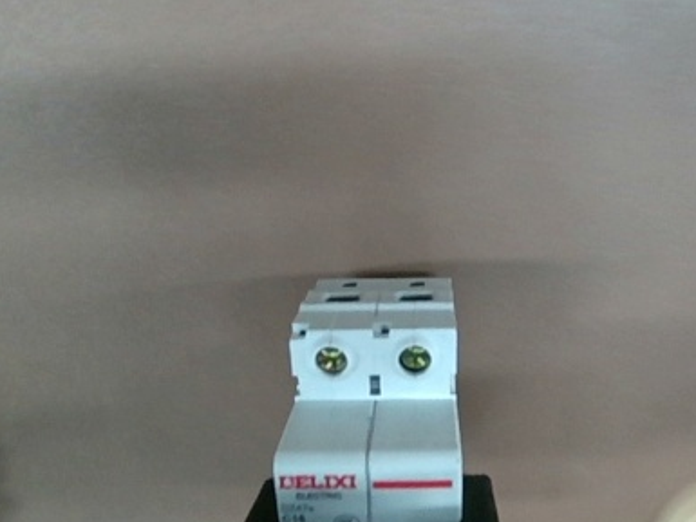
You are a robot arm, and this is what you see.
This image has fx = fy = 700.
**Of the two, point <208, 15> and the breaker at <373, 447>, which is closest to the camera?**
That's the breaker at <373, 447>.

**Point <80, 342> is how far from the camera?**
22cm.

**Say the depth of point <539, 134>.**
Around 18cm.

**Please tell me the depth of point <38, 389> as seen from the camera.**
23cm or so.

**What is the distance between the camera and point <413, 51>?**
Roughly 18cm from the viewpoint.

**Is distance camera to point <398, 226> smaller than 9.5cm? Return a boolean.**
False

